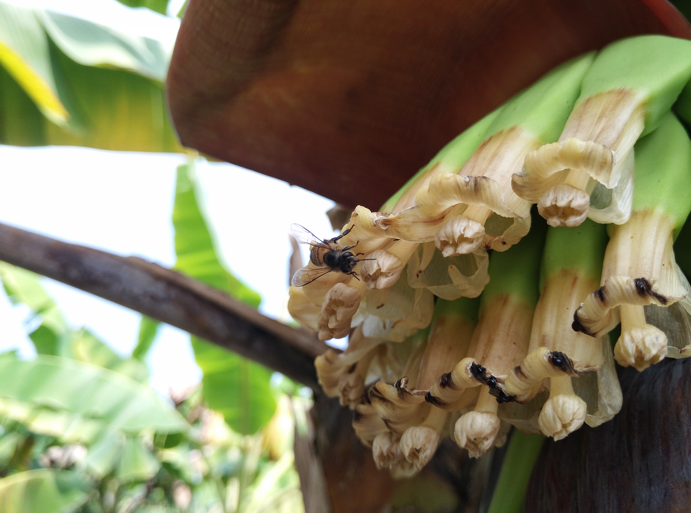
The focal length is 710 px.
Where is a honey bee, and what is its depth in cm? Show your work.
Position in the image: (324, 256)
Edges: (295, 239), (375, 259)
Size in the image = √((375 - 295)² + (259 - 239)²) = 82 px
True size ≈ 2.2 cm
Depth = focal length · true size / size in the image = 710 · 2.2 / 82 = 19.0 cm
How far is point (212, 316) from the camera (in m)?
0.250
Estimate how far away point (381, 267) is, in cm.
16.1
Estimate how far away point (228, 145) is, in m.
0.258
